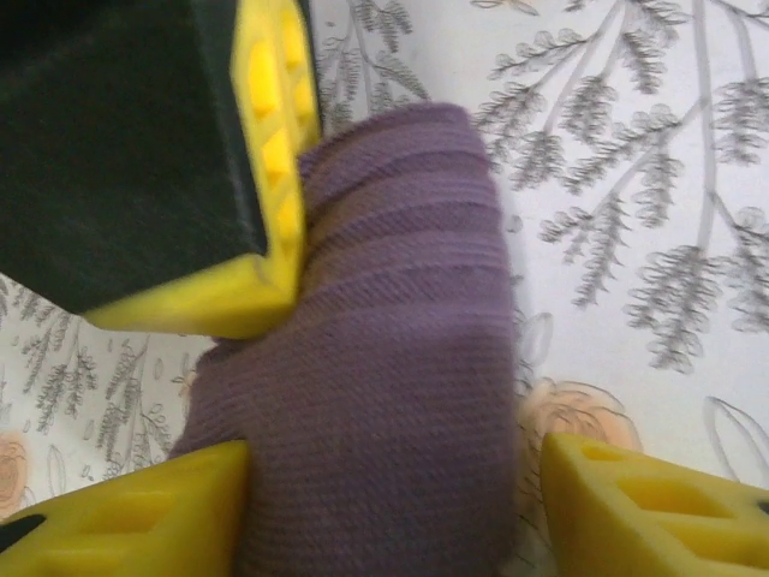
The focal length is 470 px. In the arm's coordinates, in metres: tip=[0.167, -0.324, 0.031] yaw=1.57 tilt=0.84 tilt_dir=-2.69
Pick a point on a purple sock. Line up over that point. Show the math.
Purple sock: at (385, 360)
Spot straight below the gripper: (397, 460)
Error right in the image ≈ 0.008 m, ignoring height (the point only appears left of the landing spot because of the viewpoint)
Error up in the image ≈ 0.017 m
Image right, in the arm's axes = (cos(yaw), sin(yaw)) = (cos(1.57), sin(1.57)) = (0.001, 1.000)
Image up, in the arm's axes = (-sin(yaw), cos(yaw)) = (-1.000, 0.001)
Move = error right × image right + error up × image up = 0.008 × (0.001, 1.000) + 0.017 × (-1.000, 0.001) = (-0.017, 0.008) m
Goal = tip + move = (0.167, -0.324) + (-0.017, 0.008) = (0.150, -0.316) m
Distance to move = √((-0.017)² + 0.008²) = 0.019 m
Lined up already (within 0.02 m)? 0.019 < 0.02, so yes
